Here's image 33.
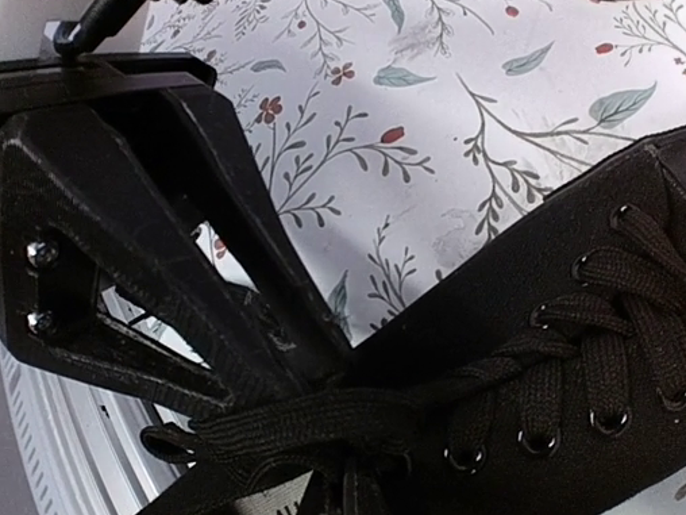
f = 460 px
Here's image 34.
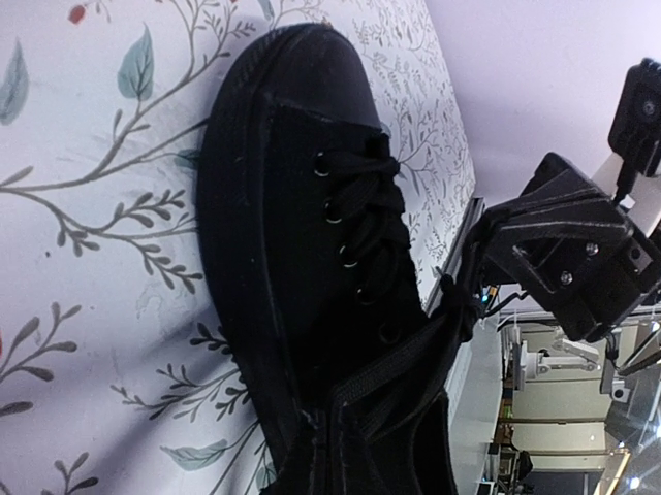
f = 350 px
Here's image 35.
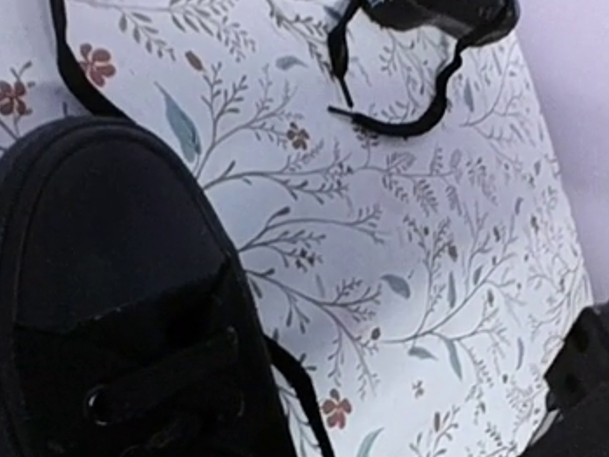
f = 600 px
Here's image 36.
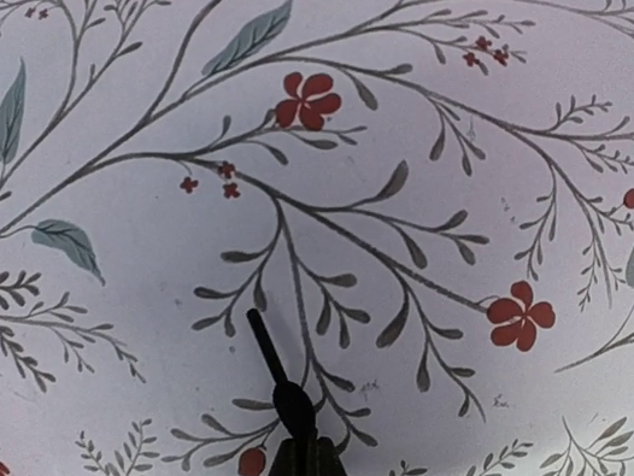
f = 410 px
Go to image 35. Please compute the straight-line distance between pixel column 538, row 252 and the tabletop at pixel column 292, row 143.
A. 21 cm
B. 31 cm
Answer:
B
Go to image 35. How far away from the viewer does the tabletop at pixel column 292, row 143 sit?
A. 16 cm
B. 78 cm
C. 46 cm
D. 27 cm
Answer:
D
